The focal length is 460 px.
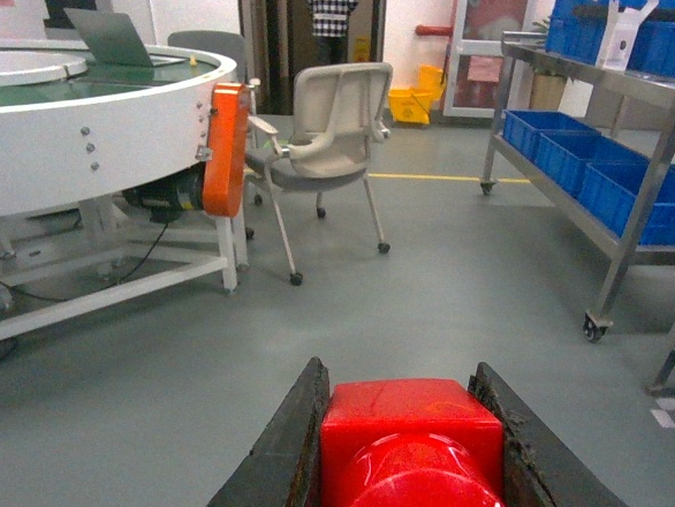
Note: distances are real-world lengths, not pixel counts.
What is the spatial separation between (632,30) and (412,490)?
218.4cm

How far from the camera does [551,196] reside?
80.04 inches

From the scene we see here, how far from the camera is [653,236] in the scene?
1.528 meters

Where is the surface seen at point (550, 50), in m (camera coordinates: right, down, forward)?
(1.107, -1.061, 2.414)

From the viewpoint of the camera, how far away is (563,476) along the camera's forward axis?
0.216ft

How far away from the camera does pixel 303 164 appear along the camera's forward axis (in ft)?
5.989

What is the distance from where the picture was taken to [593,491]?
0.064 metres

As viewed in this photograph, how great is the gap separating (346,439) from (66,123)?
1287 mm

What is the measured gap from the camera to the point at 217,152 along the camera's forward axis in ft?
5.011

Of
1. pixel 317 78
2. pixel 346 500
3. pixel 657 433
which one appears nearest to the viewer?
pixel 346 500

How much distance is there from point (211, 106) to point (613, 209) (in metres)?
1.447

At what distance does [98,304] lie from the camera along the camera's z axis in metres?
1.589

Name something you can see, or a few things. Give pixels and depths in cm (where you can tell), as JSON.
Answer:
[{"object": "red block", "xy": [408, 452], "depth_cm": 7.0}, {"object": "shelf", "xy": [624, 136]}]

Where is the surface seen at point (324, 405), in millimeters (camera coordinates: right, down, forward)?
(-3, 31, 94)

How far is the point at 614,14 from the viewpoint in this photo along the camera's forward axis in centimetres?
173.4

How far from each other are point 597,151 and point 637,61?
51.0 centimetres

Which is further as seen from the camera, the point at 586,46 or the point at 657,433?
the point at 586,46

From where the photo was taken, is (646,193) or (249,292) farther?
(249,292)
